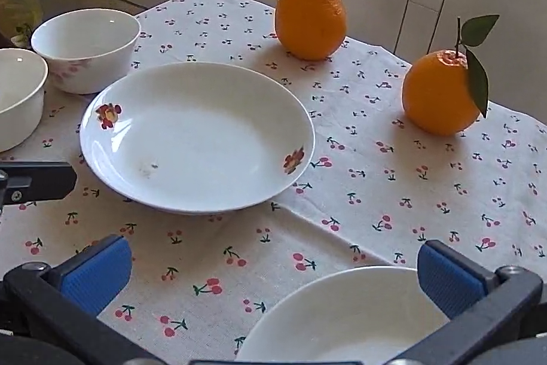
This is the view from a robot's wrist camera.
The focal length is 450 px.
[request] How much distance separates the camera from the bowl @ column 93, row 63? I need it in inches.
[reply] 14.3 inches
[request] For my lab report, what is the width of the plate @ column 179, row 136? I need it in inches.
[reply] 7.0 inches
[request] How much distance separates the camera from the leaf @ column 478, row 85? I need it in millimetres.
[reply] 367 millimetres
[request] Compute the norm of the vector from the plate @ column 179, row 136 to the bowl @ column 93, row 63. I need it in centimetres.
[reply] 10.1 centimetres
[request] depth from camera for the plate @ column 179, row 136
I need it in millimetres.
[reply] 371 millimetres
